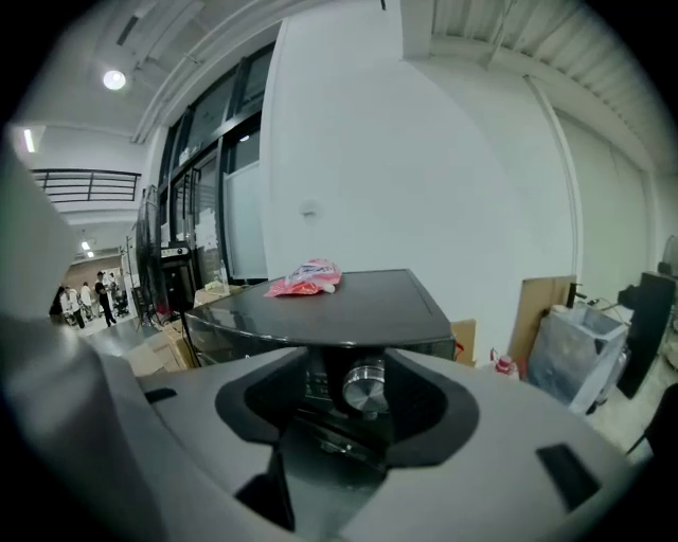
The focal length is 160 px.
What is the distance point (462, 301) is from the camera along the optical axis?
0.80m

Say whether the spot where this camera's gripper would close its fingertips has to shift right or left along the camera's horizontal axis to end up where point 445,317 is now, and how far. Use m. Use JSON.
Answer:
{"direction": "right", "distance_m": 0.155}

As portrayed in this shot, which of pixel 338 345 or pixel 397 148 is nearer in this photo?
pixel 338 345

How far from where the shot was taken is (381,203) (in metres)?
0.84

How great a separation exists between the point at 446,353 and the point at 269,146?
1.45 m

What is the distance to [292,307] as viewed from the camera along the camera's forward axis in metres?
0.32

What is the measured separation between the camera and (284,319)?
26.5cm

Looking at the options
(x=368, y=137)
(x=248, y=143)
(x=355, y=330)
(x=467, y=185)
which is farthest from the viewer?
(x=248, y=143)

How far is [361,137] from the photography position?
31.10 inches

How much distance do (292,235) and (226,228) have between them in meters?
1.19

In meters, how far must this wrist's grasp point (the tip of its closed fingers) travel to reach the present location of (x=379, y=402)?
0.12

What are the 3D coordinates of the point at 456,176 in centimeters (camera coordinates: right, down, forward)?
(62.9, -53.0, 69.7)

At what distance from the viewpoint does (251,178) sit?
141.3 cm

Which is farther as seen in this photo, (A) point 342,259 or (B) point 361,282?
(A) point 342,259

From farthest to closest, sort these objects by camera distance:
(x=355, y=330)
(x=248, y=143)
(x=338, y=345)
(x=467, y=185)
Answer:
(x=248, y=143) → (x=467, y=185) → (x=355, y=330) → (x=338, y=345)

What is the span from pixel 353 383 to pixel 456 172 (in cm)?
106.2

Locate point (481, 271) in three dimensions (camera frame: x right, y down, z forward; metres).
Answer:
(0.793, -0.003, 0.744)

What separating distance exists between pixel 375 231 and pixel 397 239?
13.2cm

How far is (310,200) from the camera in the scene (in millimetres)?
944

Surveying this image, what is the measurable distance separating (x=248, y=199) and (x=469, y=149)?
1901mm

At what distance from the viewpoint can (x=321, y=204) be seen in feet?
3.05

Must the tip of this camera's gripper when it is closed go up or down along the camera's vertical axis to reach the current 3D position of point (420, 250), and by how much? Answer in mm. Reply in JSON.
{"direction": "up", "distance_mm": 172}

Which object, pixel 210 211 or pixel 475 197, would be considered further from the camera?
pixel 210 211

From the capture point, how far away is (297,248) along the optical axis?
1.02m

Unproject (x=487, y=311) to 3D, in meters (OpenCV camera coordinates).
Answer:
(0.884, 0.241, 0.760)

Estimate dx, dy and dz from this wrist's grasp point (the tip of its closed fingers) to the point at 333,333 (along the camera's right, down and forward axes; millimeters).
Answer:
(-5, 29, 97)

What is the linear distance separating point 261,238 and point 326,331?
153.7 centimetres
